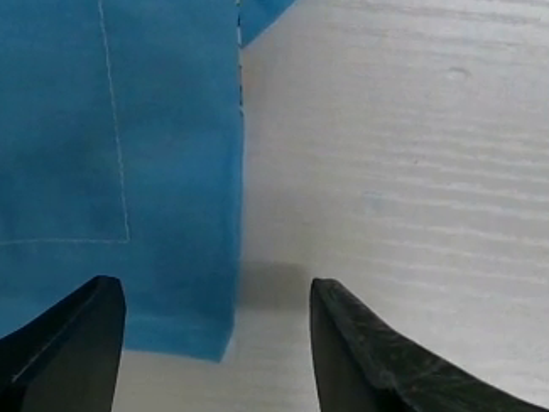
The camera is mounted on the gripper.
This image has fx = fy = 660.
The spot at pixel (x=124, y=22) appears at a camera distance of 0.133 metres.
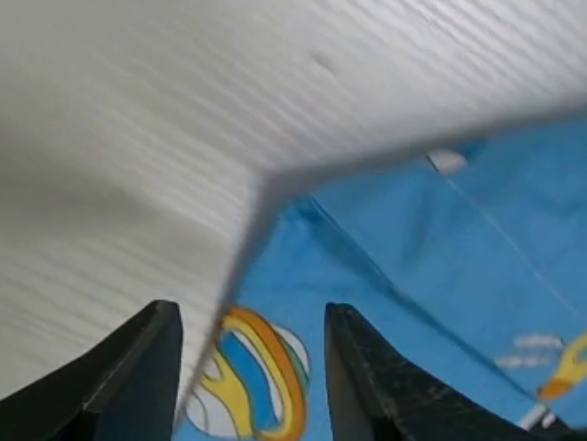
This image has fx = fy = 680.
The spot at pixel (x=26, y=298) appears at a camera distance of 0.165 metres.
